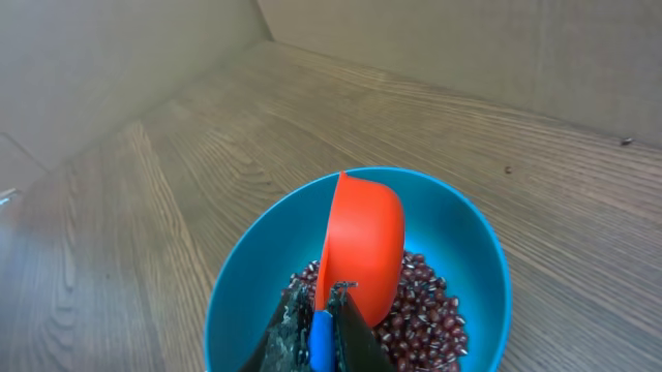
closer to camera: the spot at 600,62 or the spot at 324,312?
spot at 324,312

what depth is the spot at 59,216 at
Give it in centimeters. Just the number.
59.1

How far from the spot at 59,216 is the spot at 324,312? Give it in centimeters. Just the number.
70.2

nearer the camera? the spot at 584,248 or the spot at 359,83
spot at 584,248

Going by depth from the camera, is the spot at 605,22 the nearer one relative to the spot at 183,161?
yes

